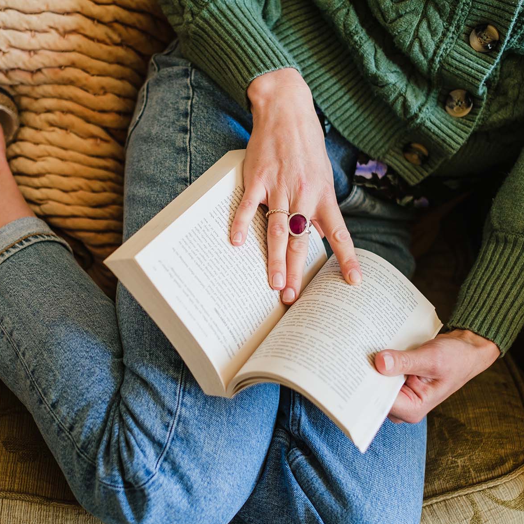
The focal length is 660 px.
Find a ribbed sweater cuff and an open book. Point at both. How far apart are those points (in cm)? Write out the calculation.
Ribbed sweater cuff: at (504, 287), depth ≈ 54.3 cm
Open book: at (254, 313), depth ≈ 46.7 cm
Difference in the image plane ≈ 21.1 cm
Depth difference = 54.3 - 46.7 = 7.6 cm
Total distance = √(difference in the image plane² + depth difference²) = √(21.1² + 7.6²) = 22.4 cm
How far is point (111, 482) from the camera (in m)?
0.477
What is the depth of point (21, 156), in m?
0.635
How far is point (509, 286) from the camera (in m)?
0.543
